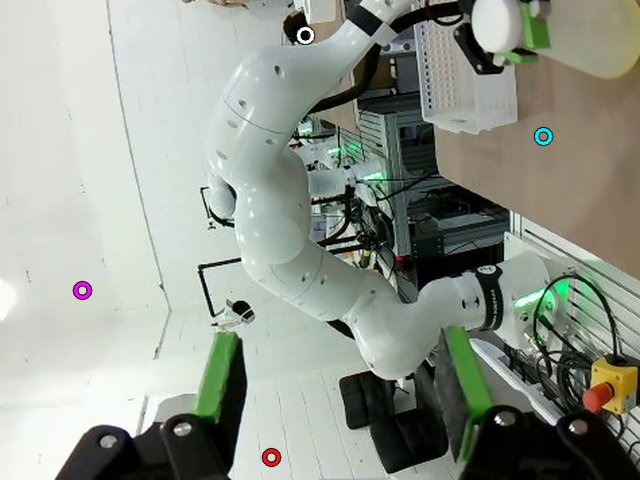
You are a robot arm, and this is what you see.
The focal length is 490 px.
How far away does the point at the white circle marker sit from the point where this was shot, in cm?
~231 centimeters
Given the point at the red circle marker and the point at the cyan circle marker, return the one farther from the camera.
the point at the red circle marker
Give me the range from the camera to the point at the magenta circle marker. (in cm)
~460 centimeters
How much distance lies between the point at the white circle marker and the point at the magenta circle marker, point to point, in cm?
~364 centimeters
